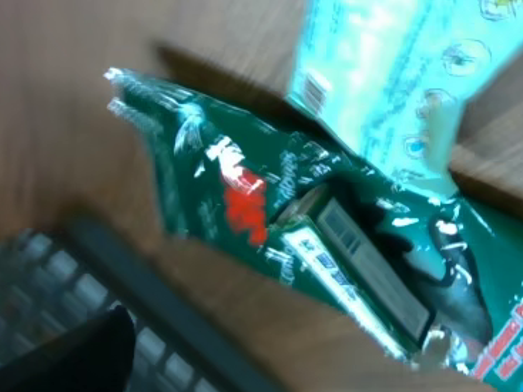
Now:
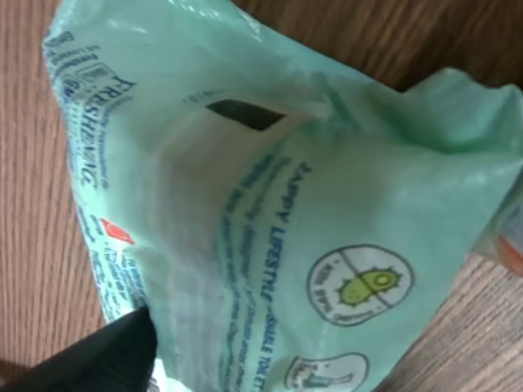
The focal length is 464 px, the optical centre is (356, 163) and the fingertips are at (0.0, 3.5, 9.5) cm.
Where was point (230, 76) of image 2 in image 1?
out of view
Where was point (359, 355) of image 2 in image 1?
[485, 47]
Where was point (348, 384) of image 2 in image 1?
[473, 64]
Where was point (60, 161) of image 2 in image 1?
out of view
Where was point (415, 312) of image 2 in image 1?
out of view
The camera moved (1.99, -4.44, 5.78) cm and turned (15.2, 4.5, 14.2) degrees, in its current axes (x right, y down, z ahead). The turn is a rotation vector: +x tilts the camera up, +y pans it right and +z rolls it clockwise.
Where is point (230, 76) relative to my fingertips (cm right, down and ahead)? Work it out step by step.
In image 1: out of view, so can't triangulate
Depth by eye ≈ 7.9 cm
Right of the camera = (x - centre x) * depth / focal length = (230 - 356) * 7.9 / 464 = -2.1 cm
Down from the camera = (y - centre y) * depth / focal length = (76 - 163) * 7.9 / 464 = -1.5 cm
Offset = (right, down, depth) - fingertips = (-2.1, -1.5, 7.9) - (0.0, 3.5, 9.5) = (-2.1, -5.0, -1.6) cm
Between the fingers? no
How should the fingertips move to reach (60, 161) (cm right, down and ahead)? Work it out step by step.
In image 1: out of view, so can't triangulate
Depth by eye ≈ 11.8 cm
Right of the camera = (x - centre x) * depth / focal length = (60 - 356) * 11.8 / 464 = -7.5 cm
Down from the camera = (y - centre y) * depth / focal length = (161 - 163) * 11.8 / 464 = -0.1 cm
Offset = (right, down, depth) - fingertips = (-7.5, -0.1, 11.8) - (0.0, 3.5, 9.5) = (-7.5, -3.6, 2.3) cm
Between the fingers? no
